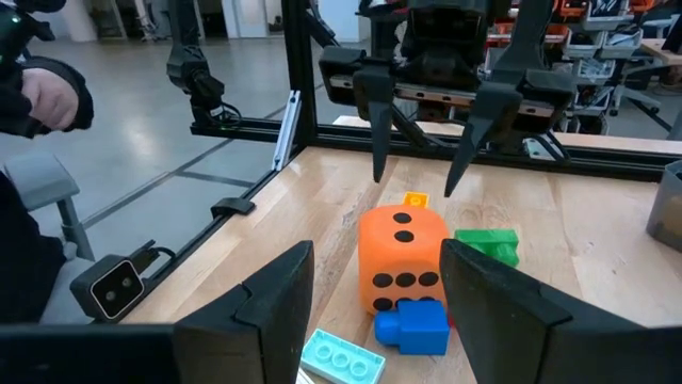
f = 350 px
If this photo were flipped upside down, would the green block @ x=496, y=241 appear above the blue block @ x=342, y=362?
no
Which is nearer the right edge of the frame, the green block @ x=496, y=241 or the blue block @ x=342, y=362?
the green block
If the arm slides the blue block @ x=342, y=362 to the right in the image, does that move it away from or toward the green block @ x=496, y=241?
toward
